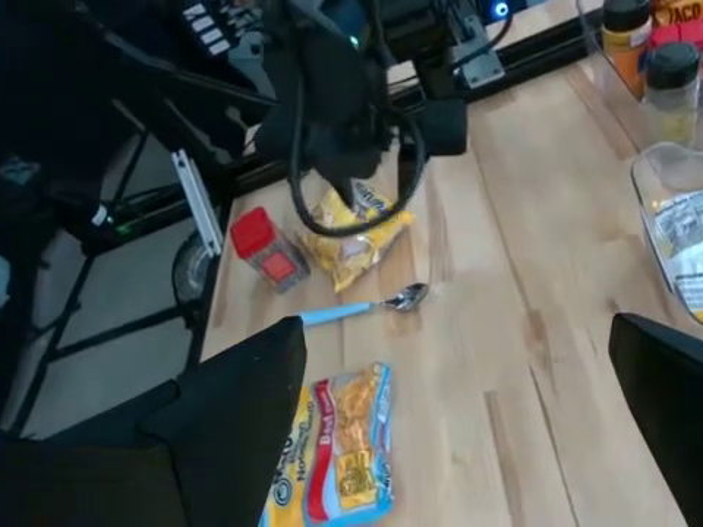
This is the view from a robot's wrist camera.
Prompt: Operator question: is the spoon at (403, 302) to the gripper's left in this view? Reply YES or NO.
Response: YES.

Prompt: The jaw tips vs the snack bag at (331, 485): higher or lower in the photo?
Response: The jaw tips are higher in the photo.

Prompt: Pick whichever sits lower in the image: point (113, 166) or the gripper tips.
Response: The gripper tips are lower in the image.

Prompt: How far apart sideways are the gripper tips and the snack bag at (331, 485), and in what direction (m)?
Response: 0.082 metres to the left or so.

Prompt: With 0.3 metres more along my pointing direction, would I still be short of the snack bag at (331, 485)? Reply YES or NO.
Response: NO.

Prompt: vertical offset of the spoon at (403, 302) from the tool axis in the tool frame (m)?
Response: It's 0.156 metres down in the gripper's frame.

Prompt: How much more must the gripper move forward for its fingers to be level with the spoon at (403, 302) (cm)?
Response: About 34.8 centimetres along the axis.

